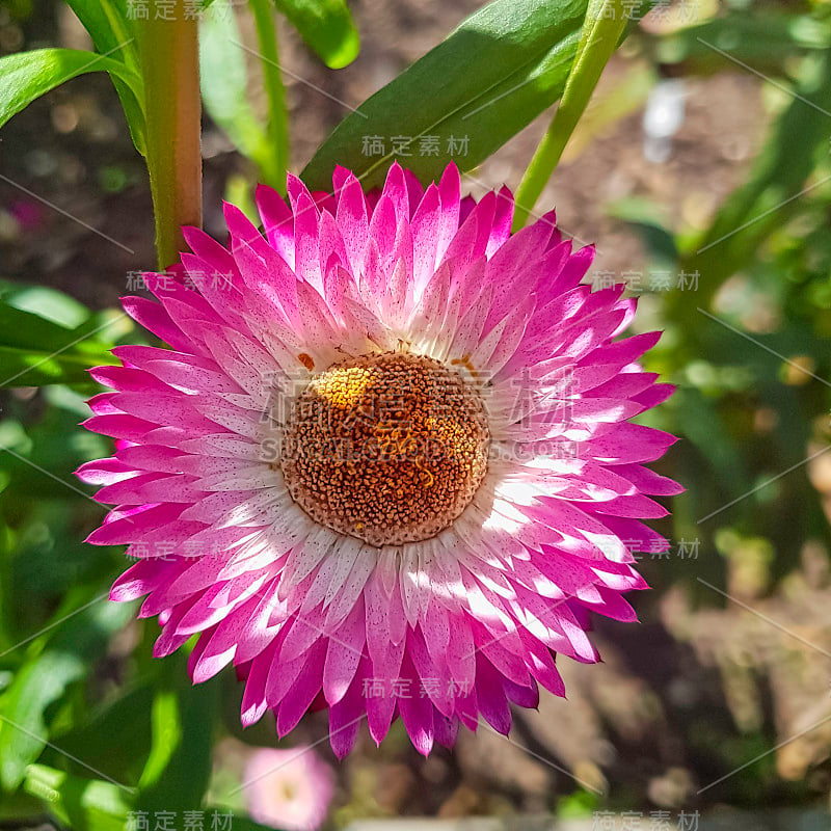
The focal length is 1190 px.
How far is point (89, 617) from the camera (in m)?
0.132
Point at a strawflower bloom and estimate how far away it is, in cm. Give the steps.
Location: (382, 456)
Edge pixels: (96, 398), (661, 514)
Span in the image = sqrt((661 - 96)^2 + (514 - 398)^2) = 577 px
True span ≈ 5.4 cm
Depth = focal length * true span / span in the image = 1190 * 5.4 / 577 = 11.1 cm
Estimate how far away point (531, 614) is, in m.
0.110
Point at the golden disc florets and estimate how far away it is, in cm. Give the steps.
Location: (386, 448)
Edge pixels: (280, 464), (486, 431)
Span in the image = sqrt((486 - 280)^2 + (464 - 431)^2) = 209 px
True span ≈ 2.1 cm
Depth = focal length * true span / span in the image = 1190 * 2.1 / 209 = 12.0 cm
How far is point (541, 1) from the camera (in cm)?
11.7
